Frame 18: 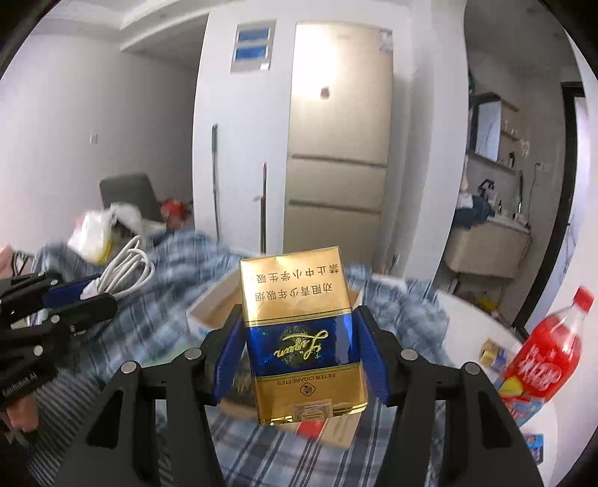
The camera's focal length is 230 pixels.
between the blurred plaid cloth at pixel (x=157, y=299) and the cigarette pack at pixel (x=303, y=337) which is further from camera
The blurred plaid cloth.
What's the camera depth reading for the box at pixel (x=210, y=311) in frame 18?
359mm.
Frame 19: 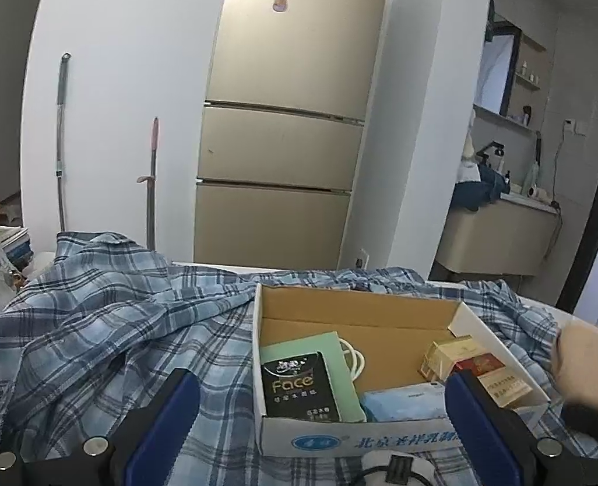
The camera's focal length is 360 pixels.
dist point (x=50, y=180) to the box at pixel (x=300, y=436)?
1740mm.
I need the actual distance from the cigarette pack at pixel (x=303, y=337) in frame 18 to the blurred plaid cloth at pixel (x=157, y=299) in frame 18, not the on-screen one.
387mm.
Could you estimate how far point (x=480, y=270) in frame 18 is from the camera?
1250mm.
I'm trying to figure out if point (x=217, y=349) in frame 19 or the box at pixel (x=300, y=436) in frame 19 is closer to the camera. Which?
The box at pixel (x=300, y=436) in frame 19.
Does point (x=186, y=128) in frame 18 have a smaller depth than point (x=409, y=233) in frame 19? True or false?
False.
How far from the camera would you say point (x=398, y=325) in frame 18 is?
351mm.
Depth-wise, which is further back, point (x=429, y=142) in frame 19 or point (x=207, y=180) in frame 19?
Point (x=429, y=142) in frame 19.
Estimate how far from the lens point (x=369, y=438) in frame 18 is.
187mm.
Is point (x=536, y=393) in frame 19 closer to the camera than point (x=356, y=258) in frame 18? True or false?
True.
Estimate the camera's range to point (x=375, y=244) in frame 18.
1239mm.
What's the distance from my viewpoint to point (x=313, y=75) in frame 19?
1059mm.
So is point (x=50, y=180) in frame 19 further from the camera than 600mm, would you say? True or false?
True.
